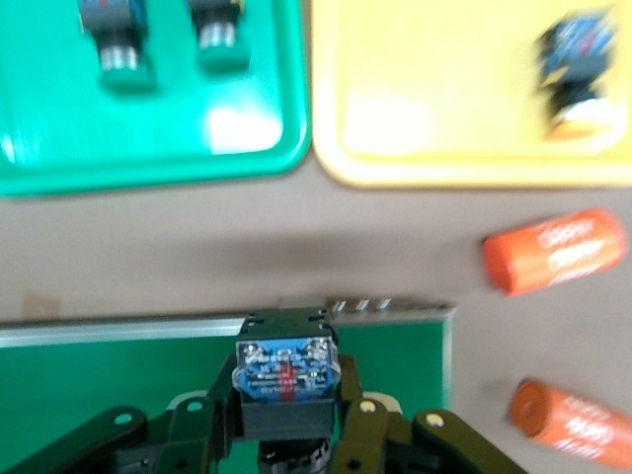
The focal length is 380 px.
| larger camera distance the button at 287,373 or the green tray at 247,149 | the green tray |
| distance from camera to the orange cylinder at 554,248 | 27.1 centimetres |
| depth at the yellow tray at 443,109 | 29.0 centimetres |
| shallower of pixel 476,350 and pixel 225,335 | pixel 225,335 |
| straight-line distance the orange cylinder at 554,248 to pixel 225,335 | 23.5 centimetres |
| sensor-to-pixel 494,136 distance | 29.4 centimetres |
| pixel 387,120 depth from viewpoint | 29.0 centimetres |
